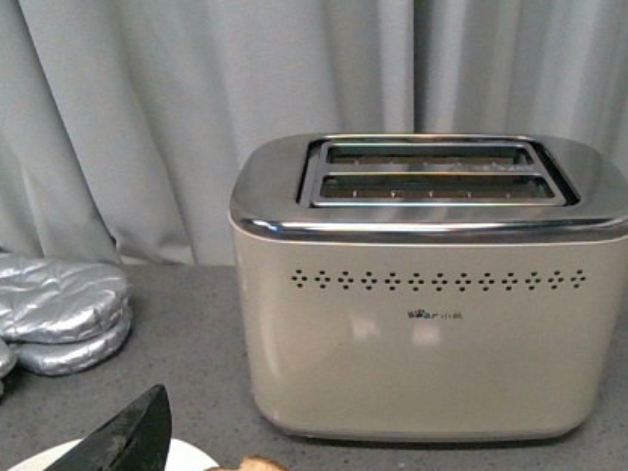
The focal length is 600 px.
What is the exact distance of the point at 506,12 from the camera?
538mm

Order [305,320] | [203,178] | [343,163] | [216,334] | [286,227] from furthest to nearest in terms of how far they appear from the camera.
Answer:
1. [203,178]
2. [216,334]
3. [343,163]
4. [305,320]
5. [286,227]

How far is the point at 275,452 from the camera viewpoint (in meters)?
0.422

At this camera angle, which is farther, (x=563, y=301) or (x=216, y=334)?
(x=216, y=334)

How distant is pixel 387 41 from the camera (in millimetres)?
529

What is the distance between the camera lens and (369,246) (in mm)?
328

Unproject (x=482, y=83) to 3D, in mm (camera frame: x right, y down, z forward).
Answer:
(160, -143, 565)

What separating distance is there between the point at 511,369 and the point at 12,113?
487 millimetres

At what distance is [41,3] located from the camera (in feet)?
1.678

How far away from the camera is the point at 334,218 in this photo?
1.093 ft

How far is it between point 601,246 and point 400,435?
7.17 inches

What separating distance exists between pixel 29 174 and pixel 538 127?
49.5cm

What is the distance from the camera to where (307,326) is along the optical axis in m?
0.363

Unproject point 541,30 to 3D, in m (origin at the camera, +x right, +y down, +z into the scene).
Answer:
(0.207, -0.186, 0.541)

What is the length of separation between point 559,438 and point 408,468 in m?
0.114

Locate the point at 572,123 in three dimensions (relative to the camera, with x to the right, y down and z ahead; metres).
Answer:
(0.240, -0.104, 0.545)

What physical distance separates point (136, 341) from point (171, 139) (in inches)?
7.76

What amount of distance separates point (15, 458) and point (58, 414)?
0.145ft

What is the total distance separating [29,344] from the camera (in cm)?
50.7

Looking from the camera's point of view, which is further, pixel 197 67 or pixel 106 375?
pixel 197 67

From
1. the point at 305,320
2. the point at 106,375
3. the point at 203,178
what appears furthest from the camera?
the point at 203,178

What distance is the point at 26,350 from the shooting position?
1.652 feet

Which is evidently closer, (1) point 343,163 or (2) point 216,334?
(1) point 343,163
